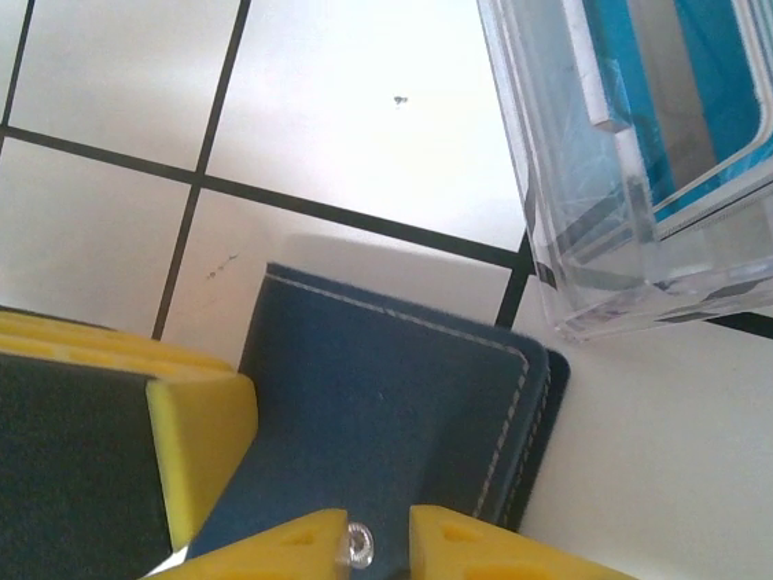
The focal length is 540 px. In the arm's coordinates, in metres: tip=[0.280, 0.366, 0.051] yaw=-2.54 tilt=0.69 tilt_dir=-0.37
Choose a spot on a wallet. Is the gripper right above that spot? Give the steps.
Wallet: at (397, 404)
Spot straight below the gripper: (433, 501)
Offset right in the picture ≈ -0.007 m
Offset up in the picture ≈ 0.021 m
Picture right, in the arm's axes = (cos(yaw), sin(yaw)) = (cos(-2.54), sin(-2.54)) = (-0.824, -0.566)
Picture up, in the arm's axes = (-sin(yaw), cos(yaw)) = (0.566, -0.824)
Move = offset right × picture right + offset up × picture up = -0.007 × (-0.824, -0.566) + 0.021 × (0.566, -0.824) = (0.018, -0.013) m
Goal = tip + move = (0.280, 0.366) + (0.018, -0.013) = (0.298, 0.353) m
Distance to move = √(0.018² + (-0.013)²) = 0.022 m
Lined up (within 0.02 m)? 0.022 ≥ 0.02, so no
